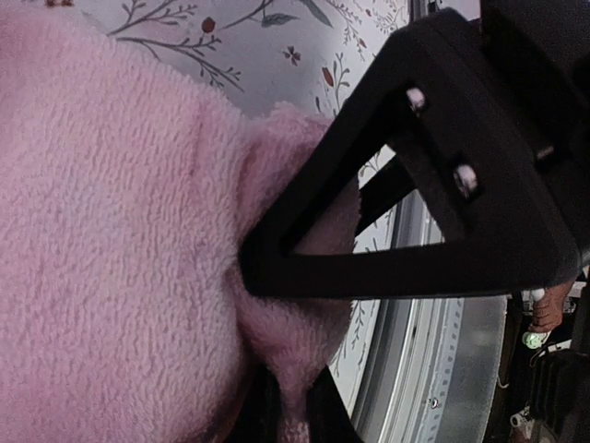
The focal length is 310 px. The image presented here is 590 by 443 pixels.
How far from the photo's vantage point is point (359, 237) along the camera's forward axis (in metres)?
0.15

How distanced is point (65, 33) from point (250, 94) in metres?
0.07

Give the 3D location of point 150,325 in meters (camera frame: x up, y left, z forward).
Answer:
(-0.029, 0.039, 0.076)

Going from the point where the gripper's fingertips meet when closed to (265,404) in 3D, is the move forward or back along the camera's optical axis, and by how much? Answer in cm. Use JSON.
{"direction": "back", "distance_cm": 2.5}

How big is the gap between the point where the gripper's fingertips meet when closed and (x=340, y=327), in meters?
0.02

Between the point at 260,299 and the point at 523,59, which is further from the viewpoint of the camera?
the point at 260,299

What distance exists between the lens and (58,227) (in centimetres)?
6.5

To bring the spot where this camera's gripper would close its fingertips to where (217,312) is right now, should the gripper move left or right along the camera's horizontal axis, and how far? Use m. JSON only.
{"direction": "left", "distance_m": 0.023}

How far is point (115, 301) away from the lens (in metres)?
0.07

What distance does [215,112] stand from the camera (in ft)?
0.30

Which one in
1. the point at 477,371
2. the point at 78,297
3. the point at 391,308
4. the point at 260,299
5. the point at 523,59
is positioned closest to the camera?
the point at 523,59

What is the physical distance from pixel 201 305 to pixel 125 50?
8.0cm

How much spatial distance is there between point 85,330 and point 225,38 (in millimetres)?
110

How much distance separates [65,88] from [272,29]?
94mm

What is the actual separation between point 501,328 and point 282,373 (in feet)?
1.97

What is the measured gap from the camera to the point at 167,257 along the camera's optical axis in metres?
0.08

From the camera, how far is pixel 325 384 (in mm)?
77

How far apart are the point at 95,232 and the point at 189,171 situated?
32 millimetres

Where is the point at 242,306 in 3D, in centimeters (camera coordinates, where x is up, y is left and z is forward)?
(-2.7, 1.5, 9.2)

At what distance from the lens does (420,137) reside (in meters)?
0.07

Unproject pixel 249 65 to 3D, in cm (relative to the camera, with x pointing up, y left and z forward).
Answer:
(6.0, 1.7, 11.4)

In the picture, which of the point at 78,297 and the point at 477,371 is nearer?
the point at 78,297

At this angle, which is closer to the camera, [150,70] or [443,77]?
[443,77]

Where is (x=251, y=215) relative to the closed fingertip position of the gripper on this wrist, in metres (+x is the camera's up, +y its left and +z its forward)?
(0.052, 0.013, 0.000)

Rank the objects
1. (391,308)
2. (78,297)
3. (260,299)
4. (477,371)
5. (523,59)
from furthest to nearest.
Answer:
(477,371), (391,308), (260,299), (78,297), (523,59)

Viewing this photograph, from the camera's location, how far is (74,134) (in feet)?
0.22

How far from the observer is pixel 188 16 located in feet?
0.31
